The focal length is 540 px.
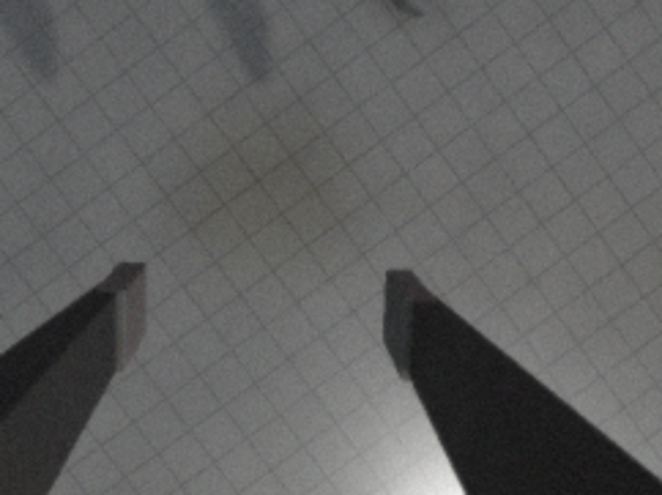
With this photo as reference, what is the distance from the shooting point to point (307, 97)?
0.174 m

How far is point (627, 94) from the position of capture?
0.618 feet

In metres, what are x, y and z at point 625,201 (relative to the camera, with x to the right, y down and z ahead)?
(0.098, -0.018, 0.196)

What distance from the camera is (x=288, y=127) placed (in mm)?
176

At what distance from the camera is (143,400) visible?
190mm

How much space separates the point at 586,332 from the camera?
205 millimetres

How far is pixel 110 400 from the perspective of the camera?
18.8 centimetres

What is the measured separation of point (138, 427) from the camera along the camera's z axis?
0.629 ft

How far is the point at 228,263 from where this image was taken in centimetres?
18.3

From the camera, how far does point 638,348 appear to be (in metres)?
0.208
